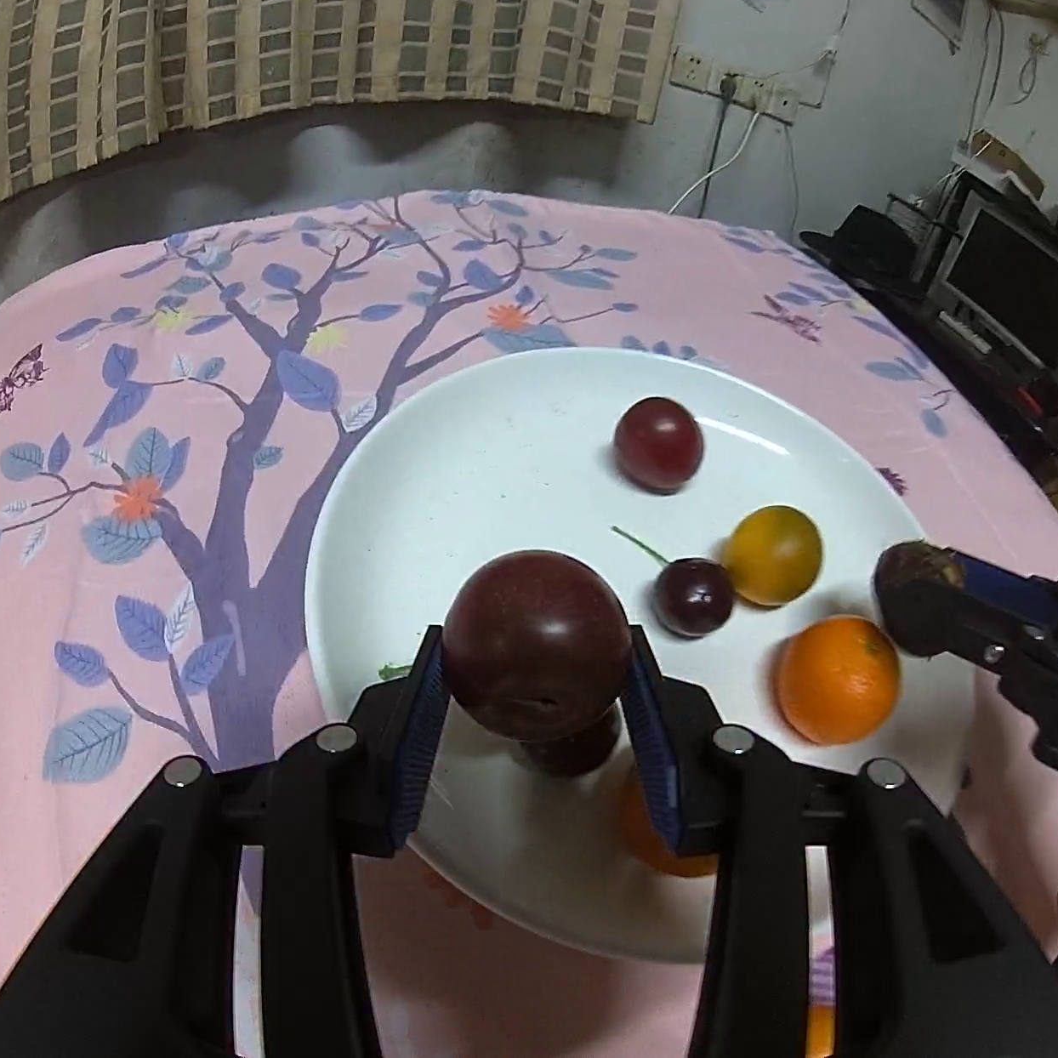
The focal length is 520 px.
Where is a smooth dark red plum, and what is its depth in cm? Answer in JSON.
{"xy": [537, 644], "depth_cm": 9.5}
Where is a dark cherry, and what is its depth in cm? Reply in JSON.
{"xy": [694, 597], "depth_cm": 16.7}
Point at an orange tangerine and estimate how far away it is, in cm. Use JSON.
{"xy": [839, 680], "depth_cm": 13.8}
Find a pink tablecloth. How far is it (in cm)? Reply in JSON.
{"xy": [116, 548], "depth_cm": 16.6}
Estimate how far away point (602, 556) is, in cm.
20.1
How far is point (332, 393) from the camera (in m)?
0.243
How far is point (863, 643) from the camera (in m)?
0.142
